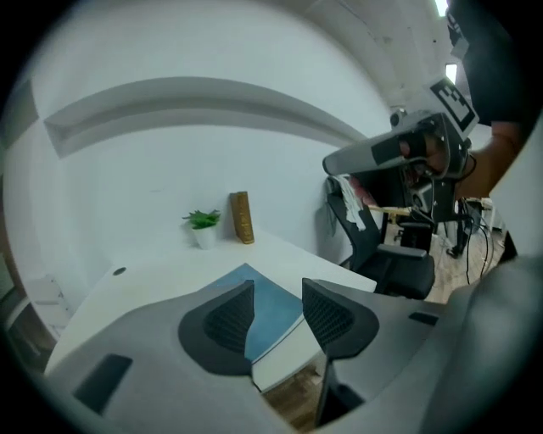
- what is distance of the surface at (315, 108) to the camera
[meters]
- Seen from the camera, the surface at (315, 108) lies at a depth of 0.629 m.
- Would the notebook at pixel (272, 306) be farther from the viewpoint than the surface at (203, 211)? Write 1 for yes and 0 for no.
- 0
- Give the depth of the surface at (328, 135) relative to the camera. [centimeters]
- Measured from the camera, the surface at (328, 135) is 94.2 cm away.
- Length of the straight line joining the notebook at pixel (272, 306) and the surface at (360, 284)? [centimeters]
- The Euclidean distance from the notebook at pixel (272, 306) to the surface at (360, 284) measures 20.5 cm.
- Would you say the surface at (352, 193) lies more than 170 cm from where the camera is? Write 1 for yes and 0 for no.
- 0
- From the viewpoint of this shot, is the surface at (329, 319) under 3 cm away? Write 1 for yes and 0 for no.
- 0
